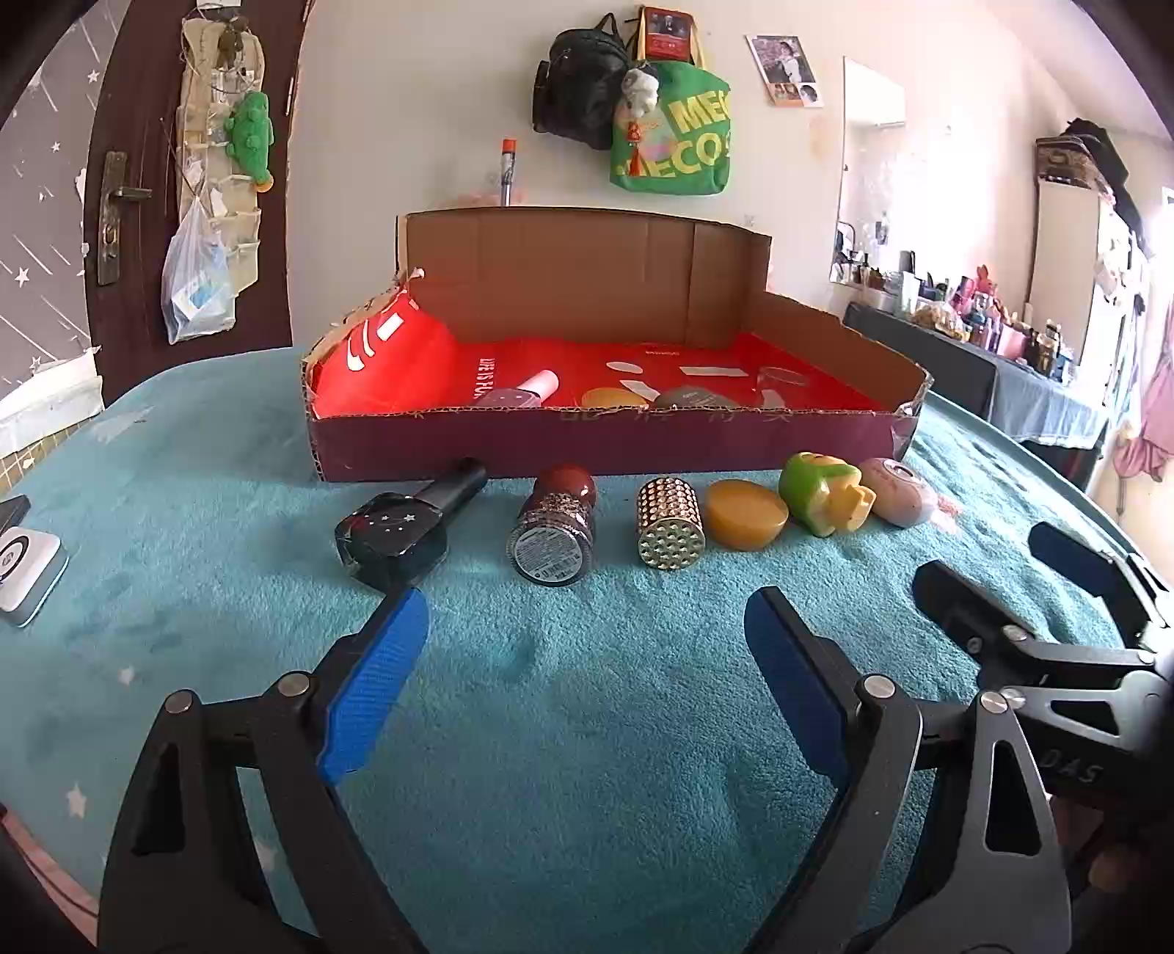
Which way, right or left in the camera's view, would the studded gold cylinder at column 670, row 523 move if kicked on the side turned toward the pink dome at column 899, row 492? left
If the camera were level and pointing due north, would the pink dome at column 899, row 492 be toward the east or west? east
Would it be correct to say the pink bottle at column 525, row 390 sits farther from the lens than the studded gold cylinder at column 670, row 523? yes
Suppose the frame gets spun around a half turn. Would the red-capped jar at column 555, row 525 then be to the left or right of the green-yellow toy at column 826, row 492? right
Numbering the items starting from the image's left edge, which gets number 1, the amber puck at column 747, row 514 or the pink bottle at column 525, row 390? the pink bottle
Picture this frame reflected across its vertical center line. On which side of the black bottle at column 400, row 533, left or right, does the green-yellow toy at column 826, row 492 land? left
